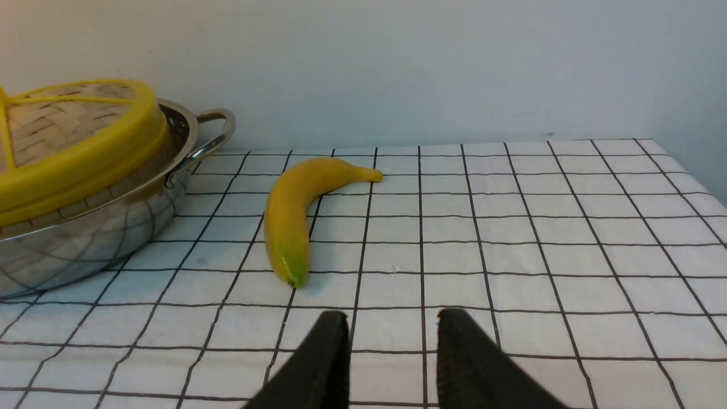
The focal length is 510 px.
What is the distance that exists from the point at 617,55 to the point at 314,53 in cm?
30.2

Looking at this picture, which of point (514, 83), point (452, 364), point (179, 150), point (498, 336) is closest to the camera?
point (452, 364)

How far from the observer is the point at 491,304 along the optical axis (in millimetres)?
362

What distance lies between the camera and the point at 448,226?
447mm

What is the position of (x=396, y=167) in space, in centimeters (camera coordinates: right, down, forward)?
(2.4, -5.0, 54.9)

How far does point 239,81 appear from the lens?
1.801 ft

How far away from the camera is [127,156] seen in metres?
0.399

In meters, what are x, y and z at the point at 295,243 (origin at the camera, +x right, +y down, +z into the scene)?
(-0.061, 0.023, 0.400)

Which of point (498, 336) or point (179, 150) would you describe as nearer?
point (498, 336)

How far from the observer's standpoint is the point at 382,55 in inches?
20.70

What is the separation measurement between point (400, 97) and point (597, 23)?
7.95 inches

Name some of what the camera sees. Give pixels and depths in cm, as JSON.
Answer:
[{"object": "pot", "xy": [86, 244], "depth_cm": 37.3}]

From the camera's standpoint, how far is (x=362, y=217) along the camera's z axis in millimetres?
469

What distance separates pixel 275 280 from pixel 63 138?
0.619 feet

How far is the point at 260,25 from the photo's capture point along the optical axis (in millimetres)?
513

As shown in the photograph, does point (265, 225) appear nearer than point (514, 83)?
Yes

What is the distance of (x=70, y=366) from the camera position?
0.339 m

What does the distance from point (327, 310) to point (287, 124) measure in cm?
27.6
